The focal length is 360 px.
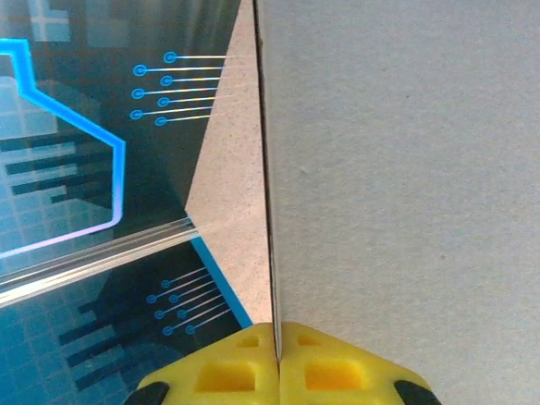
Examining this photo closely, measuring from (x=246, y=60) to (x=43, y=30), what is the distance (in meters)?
0.234

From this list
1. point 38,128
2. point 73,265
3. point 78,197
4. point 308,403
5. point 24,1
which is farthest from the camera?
point 73,265

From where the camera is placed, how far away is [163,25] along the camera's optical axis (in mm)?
445

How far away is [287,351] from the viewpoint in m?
0.074

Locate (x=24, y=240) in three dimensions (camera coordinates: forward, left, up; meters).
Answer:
(0.601, 0.408, -0.064)

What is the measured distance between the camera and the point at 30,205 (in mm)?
551

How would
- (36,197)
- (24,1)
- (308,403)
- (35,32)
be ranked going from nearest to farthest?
(308,403)
(24,1)
(35,32)
(36,197)

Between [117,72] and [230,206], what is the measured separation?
27.5cm

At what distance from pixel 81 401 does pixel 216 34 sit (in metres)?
0.610

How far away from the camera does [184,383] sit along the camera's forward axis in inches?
2.50

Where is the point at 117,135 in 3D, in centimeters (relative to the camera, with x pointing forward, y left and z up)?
(54.0, 22.5, 9.9)

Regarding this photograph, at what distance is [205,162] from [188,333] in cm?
33.7

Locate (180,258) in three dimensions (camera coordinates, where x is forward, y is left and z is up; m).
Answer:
(0.806, 0.198, -0.125)

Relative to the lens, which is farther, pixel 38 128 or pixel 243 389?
pixel 38 128

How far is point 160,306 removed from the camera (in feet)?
2.374

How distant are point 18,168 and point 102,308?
0.315 meters

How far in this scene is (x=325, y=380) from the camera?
0.237ft

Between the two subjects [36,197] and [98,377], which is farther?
[98,377]

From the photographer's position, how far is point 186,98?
55.5 cm

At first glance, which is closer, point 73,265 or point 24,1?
point 24,1

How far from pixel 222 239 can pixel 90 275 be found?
0.903 ft

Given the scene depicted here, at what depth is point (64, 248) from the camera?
2.203ft

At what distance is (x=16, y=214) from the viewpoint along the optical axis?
546 mm
